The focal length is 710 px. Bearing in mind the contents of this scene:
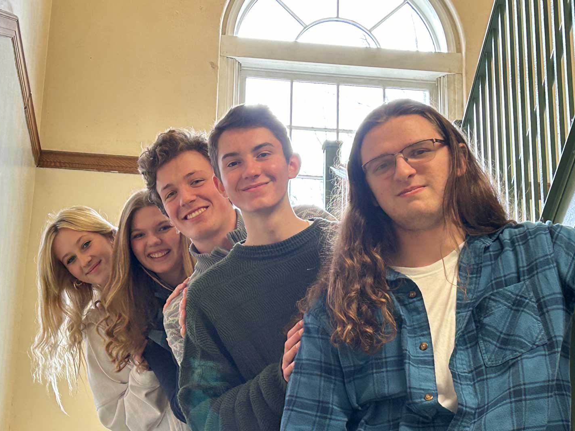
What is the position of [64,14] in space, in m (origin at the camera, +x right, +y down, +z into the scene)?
(-1.51, -1.36, 4.79)

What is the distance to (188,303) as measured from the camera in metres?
1.73

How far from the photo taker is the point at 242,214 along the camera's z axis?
1.75 m

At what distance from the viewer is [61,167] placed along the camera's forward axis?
452cm

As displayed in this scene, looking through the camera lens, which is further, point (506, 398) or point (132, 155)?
point (132, 155)

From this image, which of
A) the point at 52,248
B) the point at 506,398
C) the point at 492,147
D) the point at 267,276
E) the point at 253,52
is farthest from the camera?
the point at 253,52

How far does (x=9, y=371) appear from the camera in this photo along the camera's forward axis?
4039mm

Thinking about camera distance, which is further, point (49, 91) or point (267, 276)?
point (49, 91)

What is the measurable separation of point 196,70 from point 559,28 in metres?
2.79

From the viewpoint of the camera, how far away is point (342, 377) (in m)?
1.42

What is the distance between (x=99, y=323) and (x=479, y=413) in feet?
4.66

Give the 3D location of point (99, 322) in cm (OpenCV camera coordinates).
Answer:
(-62, 35, 235)

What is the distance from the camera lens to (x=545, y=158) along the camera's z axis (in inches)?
102

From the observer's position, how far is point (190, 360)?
1.72 metres

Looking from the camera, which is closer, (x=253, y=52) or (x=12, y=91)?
(x=12, y=91)

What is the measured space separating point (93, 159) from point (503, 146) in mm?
2678

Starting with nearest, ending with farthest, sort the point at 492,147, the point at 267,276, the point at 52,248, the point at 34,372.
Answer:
the point at 267,276 → the point at 52,248 → the point at 492,147 → the point at 34,372

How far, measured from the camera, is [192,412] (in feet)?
5.59

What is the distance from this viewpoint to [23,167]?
12.9 ft

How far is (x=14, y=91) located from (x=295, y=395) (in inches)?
103

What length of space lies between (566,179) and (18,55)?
2514mm

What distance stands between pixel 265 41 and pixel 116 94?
112 cm

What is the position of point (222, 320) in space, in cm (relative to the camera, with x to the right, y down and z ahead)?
(-15, 25, 169)
